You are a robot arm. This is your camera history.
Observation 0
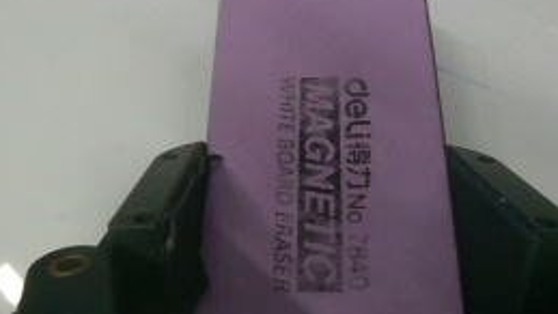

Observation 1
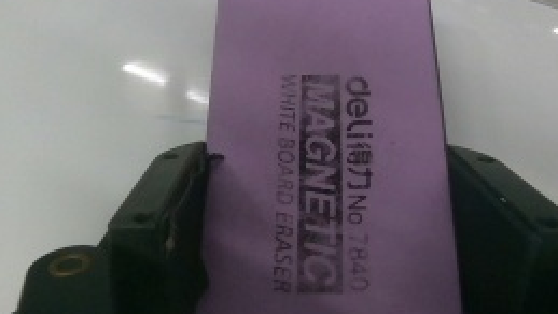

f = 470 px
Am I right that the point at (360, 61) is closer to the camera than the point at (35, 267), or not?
nope
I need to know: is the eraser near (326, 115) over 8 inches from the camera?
nope
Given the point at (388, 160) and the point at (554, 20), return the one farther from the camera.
the point at (554, 20)
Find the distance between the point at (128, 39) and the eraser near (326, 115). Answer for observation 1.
~3.4 inches
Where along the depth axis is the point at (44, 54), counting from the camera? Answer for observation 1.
~5.8 inches
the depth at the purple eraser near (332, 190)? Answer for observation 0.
~3.3 inches
